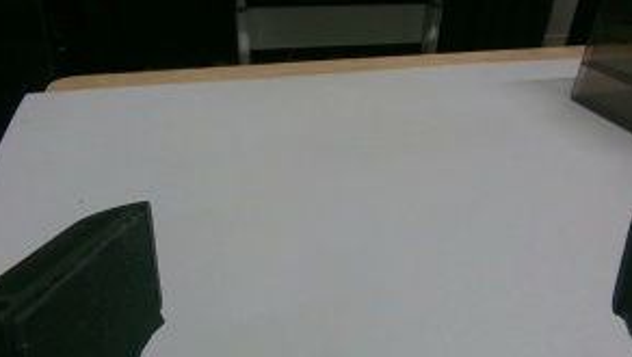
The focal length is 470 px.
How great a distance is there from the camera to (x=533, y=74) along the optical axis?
479 mm

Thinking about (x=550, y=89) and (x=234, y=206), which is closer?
(x=234, y=206)

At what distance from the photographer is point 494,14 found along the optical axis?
2.06 m

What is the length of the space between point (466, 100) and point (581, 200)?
0.523 ft

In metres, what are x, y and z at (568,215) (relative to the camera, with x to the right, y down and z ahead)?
(0.149, 0.022, 0.268)

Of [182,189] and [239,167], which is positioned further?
[239,167]

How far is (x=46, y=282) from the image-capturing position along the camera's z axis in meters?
0.06

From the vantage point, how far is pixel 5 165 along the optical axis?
1.025 feet

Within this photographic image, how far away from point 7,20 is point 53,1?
167 millimetres

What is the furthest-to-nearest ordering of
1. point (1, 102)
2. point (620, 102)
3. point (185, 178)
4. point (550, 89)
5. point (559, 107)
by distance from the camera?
point (1, 102) → point (550, 89) → point (559, 107) → point (620, 102) → point (185, 178)

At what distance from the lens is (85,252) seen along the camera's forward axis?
0.235ft

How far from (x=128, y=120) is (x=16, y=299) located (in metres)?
0.34

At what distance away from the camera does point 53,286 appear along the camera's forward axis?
64 mm

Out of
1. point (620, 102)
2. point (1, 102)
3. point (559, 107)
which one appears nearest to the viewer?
point (620, 102)

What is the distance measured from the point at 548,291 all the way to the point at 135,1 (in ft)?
5.69

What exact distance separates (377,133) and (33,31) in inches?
50.00

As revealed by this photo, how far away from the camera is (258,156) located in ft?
1.06

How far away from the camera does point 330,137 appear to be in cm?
35.0

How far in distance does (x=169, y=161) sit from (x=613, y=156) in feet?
1.03

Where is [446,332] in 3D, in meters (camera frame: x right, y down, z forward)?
(0.056, 0.065, 0.194)

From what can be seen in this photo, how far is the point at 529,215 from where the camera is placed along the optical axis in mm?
268

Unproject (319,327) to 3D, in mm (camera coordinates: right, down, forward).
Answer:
(2, 63, 197)
